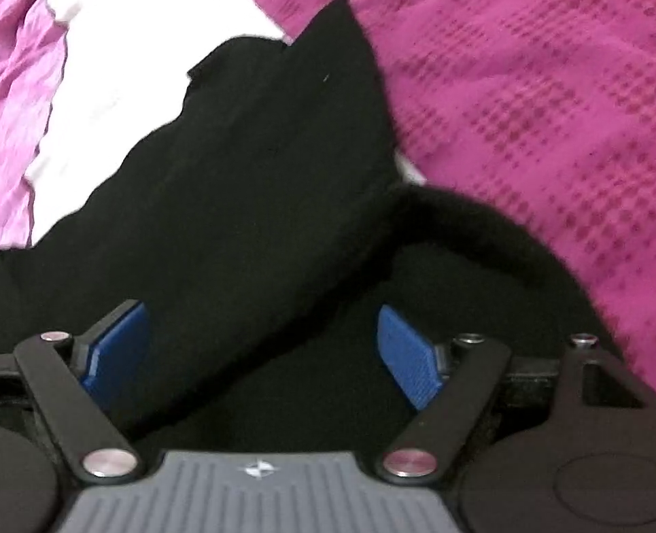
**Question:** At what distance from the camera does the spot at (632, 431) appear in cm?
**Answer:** 6.3 cm.

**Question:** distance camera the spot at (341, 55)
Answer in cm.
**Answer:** 23.3 cm.

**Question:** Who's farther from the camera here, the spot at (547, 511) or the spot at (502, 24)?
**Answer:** The spot at (502, 24).

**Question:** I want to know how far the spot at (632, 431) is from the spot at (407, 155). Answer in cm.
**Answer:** 15.4 cm.

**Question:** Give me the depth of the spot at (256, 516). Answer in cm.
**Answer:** 5.2 cm.

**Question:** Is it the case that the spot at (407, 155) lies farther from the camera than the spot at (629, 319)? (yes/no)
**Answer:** Yes.

